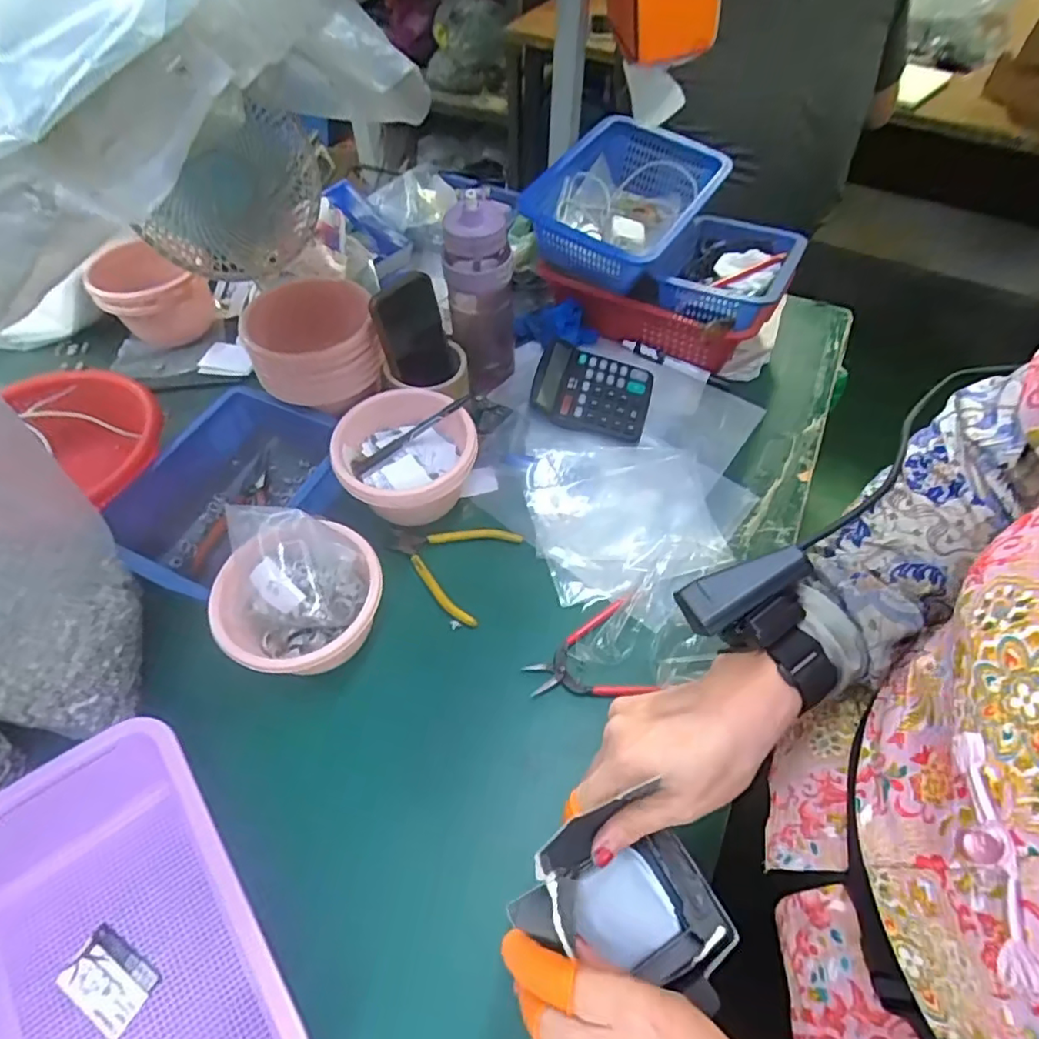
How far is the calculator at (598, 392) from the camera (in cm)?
76.8
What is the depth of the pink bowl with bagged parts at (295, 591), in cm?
56.4
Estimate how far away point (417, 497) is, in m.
0.63
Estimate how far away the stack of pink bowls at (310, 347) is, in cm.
70.9
